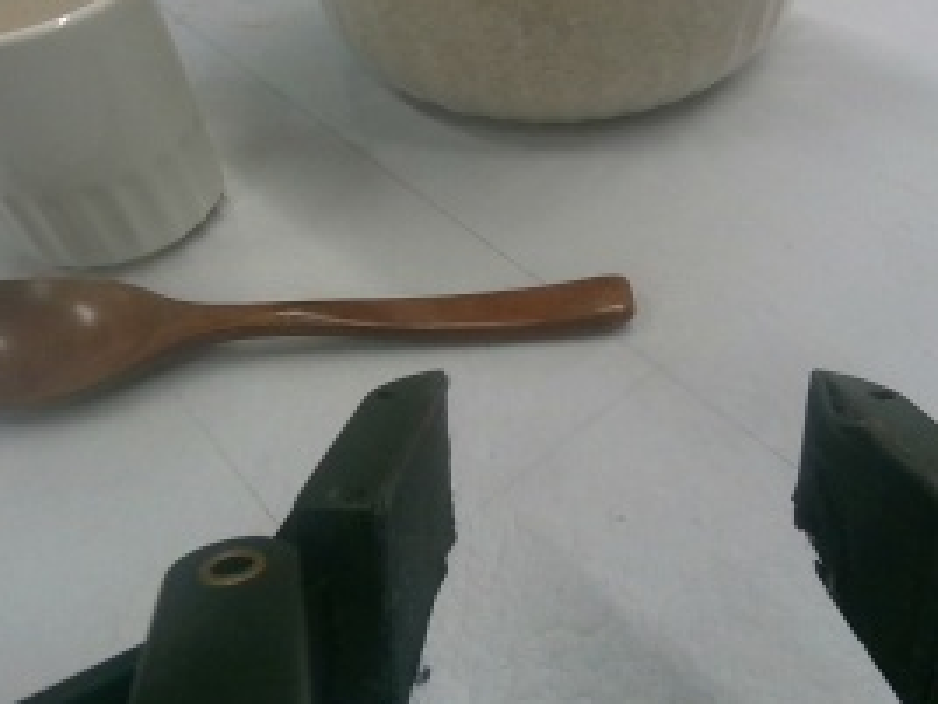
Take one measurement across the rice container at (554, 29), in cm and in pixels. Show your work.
Actual span ~ 13.5 cm
Edge pixels: (351, 45), (764, 45)
Span in the image = 764 - 351 = 413 px
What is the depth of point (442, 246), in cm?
22.2
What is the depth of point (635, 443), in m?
0.176
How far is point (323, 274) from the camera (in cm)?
21.6
